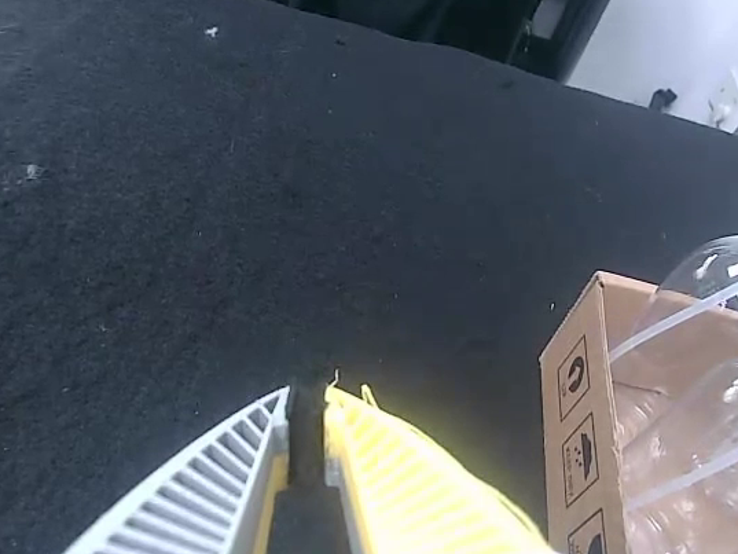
The distance between the camera and the box wall @ (x=586, y=402) comes out to 206 mm.
The scene depth at the spot at (x=664, y=316) is 189 mm.
The estimated distance from the spot at (x=664, y=316) to the box wall @ (x=586, y=402) is 38 mm.
The real-world distance between the spot at (x=528, y=452) and the spot at (x=560, y=402) is approximately 25 mm.
The camera is separated from the spot at (x=606, y=219) by 344 mm.
